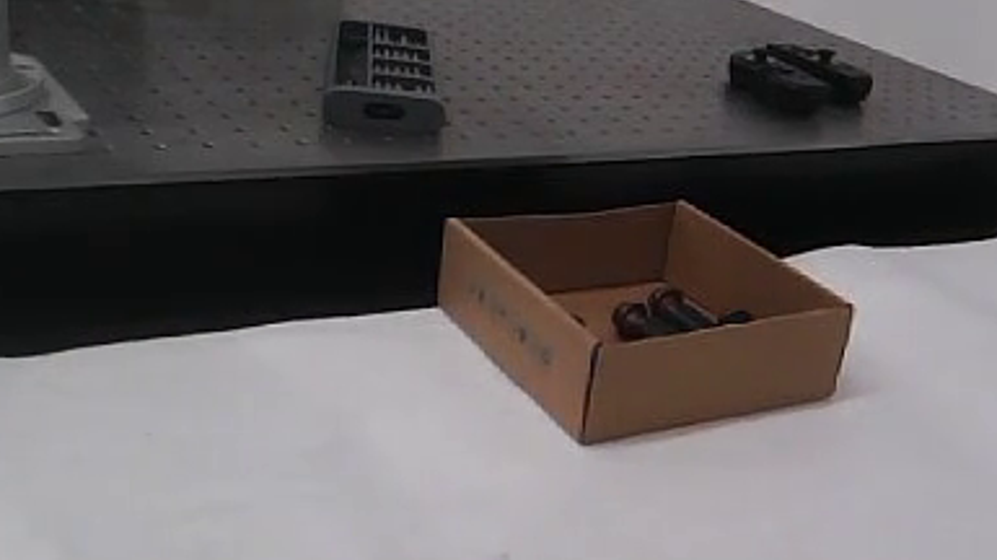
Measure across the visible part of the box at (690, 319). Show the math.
Physical size ≈ 18.8 cm
Edges: (467, 336), (852, 307)
Size in pixels = sqrt((852 - 467)^2 + (336 - 307)^2) = 386 px
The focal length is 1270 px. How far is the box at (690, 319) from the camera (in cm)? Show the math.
Depth = focal length * physical size / size in pixels = 1270 * 18.8 / 386 = 61.9 cm
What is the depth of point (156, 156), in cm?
64.7
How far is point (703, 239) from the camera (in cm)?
70.6
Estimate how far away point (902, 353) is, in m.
0.695
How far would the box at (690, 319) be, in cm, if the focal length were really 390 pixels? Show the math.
Depth = focal length * physical size / size in pixels = 390 * 18.8 / 386 = 19.0 cm
